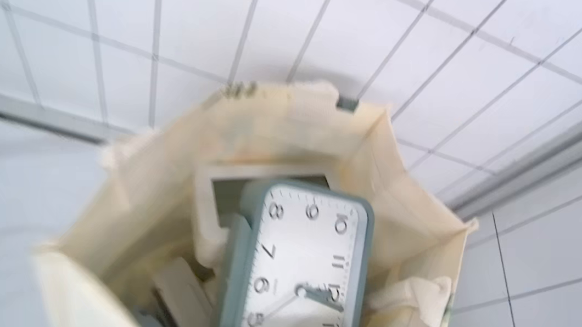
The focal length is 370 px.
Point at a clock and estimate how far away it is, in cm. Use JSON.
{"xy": [302, 229], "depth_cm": 26.7}
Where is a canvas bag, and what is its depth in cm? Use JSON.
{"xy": [258, 122], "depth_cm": 29.7}
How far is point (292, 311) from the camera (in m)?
0.26
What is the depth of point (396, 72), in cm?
36.9
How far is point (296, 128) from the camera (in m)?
0.31
